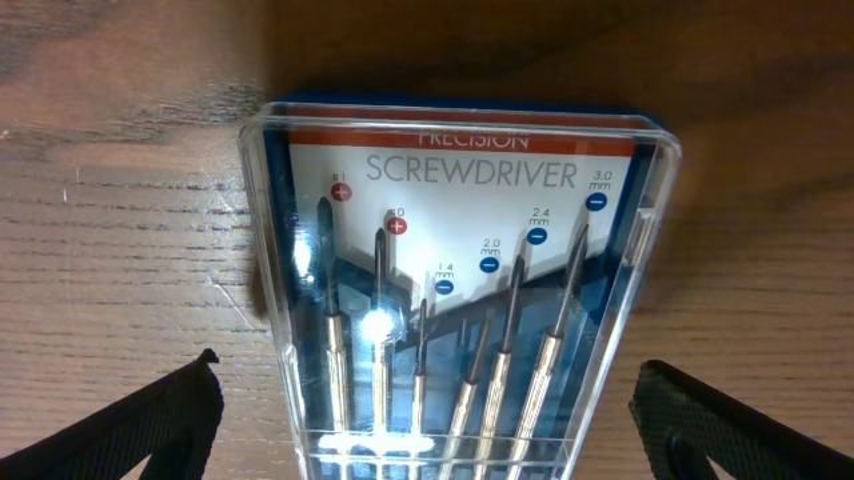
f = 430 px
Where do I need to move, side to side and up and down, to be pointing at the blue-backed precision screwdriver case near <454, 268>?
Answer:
Shift 0.007 m right and 0.026 m up.
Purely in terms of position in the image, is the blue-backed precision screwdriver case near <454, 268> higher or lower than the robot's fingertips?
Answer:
The blue-backed precision screwdriver case near <454, 268> is higher in the image.
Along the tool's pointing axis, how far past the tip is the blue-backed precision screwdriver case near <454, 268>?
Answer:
Close to 0.012 m.
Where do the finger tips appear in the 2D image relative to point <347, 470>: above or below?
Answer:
In the 2D image, the finger tips are above point <347, 470>.
